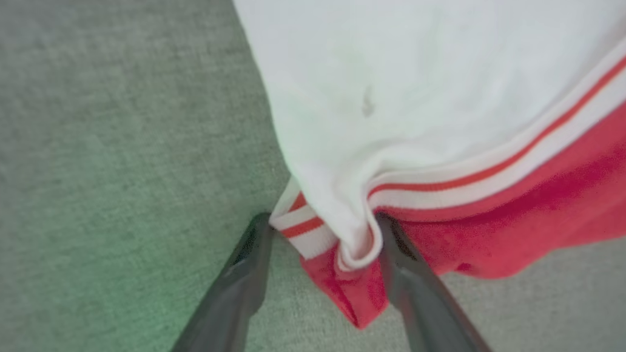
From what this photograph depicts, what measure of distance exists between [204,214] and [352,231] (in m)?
0.04

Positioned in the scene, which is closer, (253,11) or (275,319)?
(253,11)

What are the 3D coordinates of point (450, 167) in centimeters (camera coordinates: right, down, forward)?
(4.1, -0.3, 8.5)

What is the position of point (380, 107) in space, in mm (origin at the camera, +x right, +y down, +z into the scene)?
(18, -18, 77)

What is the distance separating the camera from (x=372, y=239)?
0.279 feet

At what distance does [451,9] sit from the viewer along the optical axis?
7.2 centimetres

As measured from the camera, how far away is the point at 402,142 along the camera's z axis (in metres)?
0.08

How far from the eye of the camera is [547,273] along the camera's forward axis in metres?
0.11

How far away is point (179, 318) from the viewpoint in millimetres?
85

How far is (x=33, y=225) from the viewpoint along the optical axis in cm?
7.4

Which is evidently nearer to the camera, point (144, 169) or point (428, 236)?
point (144, 169)

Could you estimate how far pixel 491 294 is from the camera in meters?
0.11

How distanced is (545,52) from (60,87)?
0.410ft

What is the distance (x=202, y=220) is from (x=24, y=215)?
0.04 m

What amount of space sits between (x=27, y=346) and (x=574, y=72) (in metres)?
0.18

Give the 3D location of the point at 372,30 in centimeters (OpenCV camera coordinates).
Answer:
(1.5, -3.5, 7.1)

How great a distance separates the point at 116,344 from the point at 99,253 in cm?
3.0

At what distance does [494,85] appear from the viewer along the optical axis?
8.0cm

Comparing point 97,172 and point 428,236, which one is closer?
point 97,172

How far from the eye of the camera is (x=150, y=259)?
0.08 m

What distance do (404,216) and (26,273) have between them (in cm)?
10.4
